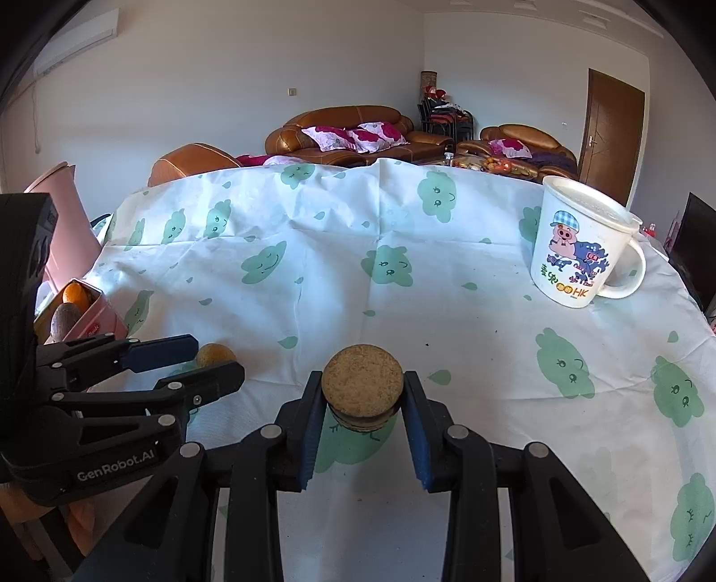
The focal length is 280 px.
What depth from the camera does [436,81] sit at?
122.49 inches

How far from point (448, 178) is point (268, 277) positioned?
0.222m

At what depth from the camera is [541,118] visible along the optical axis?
2441 millimetres

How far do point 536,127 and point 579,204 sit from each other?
4.086 m

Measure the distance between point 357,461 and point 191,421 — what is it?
0.103m

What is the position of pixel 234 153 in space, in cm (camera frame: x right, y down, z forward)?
(-117.6, -143.5, 205.8)

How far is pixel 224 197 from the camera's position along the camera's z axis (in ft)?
1.059

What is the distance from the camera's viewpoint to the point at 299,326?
191 mm

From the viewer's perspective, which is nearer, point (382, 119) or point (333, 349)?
point (333, 349)

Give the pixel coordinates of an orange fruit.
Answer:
[74,293]

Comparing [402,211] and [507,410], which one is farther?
[402,211]

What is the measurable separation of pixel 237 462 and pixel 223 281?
0.213 meters

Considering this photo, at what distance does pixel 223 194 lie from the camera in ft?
1.061

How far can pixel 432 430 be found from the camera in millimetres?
77

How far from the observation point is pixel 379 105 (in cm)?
292.0

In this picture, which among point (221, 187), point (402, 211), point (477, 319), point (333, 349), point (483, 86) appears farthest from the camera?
point (483, 86)

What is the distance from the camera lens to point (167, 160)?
39.33 inches

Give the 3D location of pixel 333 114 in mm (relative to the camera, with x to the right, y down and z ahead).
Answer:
(-296, -2032, 2346)
